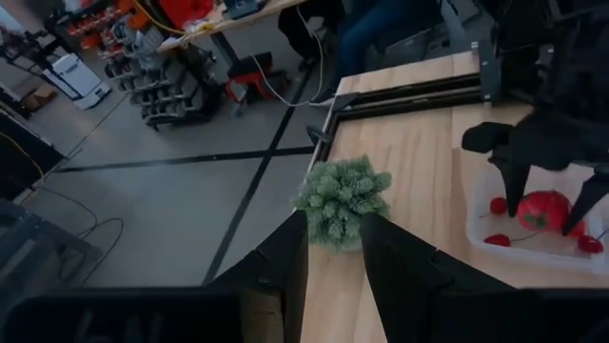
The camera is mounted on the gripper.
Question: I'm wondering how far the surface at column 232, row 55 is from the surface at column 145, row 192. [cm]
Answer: ~146.1cm

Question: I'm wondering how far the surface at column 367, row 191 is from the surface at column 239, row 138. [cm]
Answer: ~232.6cm

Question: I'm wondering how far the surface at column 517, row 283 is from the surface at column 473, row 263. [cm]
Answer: ~5.3cm

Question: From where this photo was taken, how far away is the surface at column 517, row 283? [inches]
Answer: ~14.9in

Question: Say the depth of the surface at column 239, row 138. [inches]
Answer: ~103.5in

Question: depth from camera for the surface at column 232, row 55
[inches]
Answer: ~111.8in

